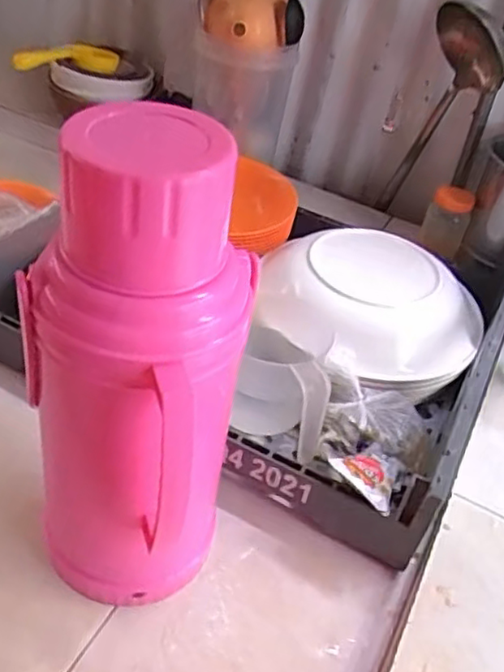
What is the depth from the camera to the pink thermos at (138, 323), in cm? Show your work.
Edges: (167, 104), (80, 593)
True size parallel to the image plane ~ 36.0 cm
Apparent size = sqrt((167 - 80)**2 + (593 - 104)**2) = 497 px
Focal length ~ 650 px
Depth = focal length * true size / apparent size = 650 * 36.0 / 497 = 47.1 cm
